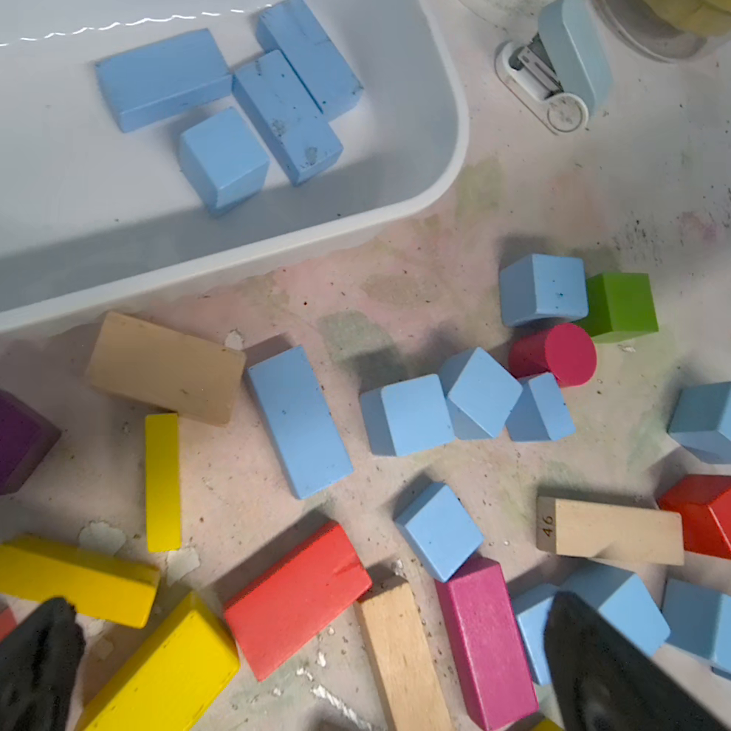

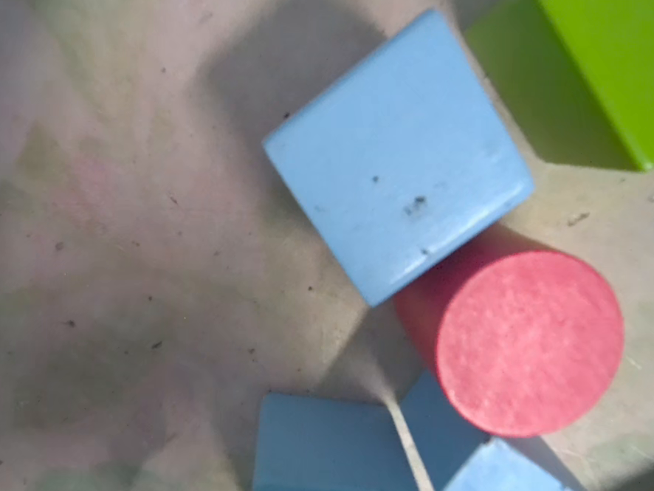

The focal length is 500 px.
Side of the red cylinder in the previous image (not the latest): right.
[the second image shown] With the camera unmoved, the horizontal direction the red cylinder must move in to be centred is left.
